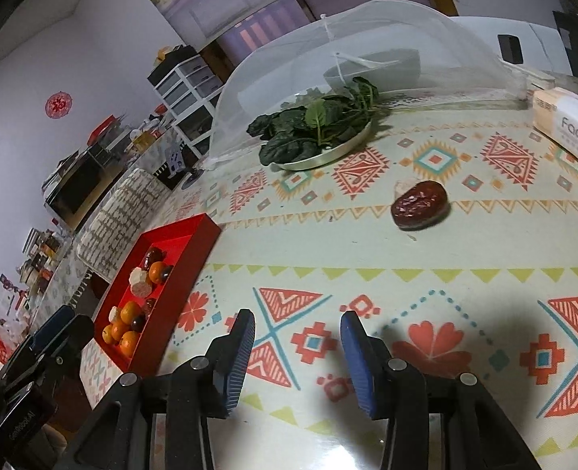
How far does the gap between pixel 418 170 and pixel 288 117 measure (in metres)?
0.196

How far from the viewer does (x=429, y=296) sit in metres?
0.147

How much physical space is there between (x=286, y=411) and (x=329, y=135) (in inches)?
12.16

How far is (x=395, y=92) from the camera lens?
0.314 meters

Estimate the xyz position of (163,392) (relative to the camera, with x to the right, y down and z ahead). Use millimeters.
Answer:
(-42, 51, 62)

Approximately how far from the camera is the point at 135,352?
210 mm

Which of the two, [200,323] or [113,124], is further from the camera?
[113,124]

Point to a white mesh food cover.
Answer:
(380, 35)

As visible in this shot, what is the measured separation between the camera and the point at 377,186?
24.6 centimetres

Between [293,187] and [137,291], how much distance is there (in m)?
0.283

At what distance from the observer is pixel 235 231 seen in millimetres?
326

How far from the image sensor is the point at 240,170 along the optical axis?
0.470 metres

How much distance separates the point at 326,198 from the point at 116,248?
28.83 inches

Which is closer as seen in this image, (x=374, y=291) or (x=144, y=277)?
(x=374, y=291)

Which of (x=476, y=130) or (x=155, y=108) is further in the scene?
(x=155, y=108)

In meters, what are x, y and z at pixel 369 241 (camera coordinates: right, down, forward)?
(0.069, 0.005, 0.205)

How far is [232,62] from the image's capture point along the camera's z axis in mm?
1444

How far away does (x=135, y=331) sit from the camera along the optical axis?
26.3cm

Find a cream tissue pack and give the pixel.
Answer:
(577,135)
